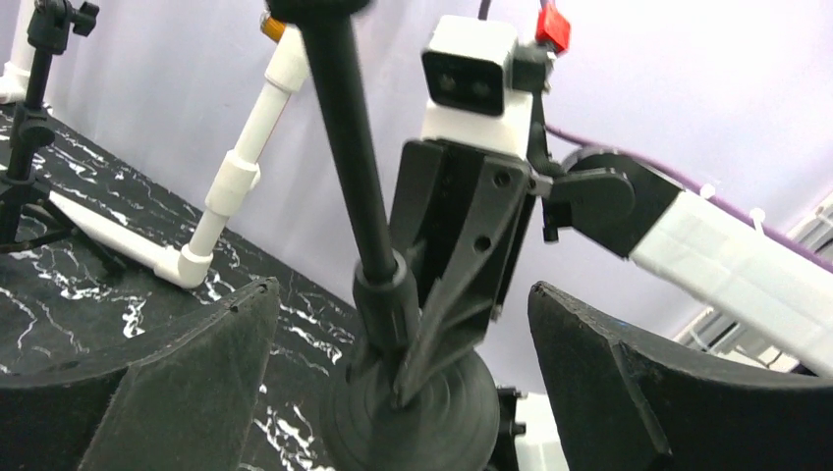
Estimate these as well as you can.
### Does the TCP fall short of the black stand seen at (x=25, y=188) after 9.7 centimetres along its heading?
Yes.

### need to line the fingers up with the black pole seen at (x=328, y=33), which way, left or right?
Left.

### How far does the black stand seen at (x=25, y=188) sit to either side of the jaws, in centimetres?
Left by 33 centimetres.

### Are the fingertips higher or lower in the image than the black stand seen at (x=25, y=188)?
Lower.

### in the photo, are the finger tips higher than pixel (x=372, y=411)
Yes.

